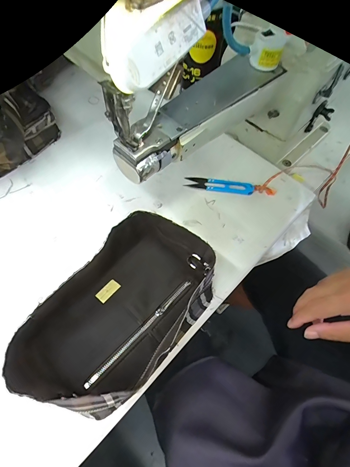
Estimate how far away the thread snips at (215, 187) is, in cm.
42.4
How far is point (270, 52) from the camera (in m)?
0.321
